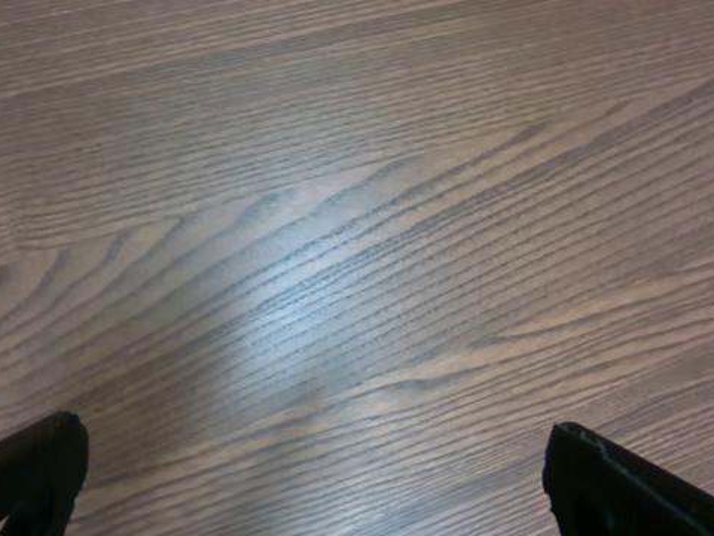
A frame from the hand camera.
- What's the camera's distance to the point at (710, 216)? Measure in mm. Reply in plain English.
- 351 mm or so.
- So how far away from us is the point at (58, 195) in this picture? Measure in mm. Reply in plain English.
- I'd estimate 246 mm.
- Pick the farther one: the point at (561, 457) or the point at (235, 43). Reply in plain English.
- Farther: the point at (235, 43)
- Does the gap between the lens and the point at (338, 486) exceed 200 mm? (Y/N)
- Y
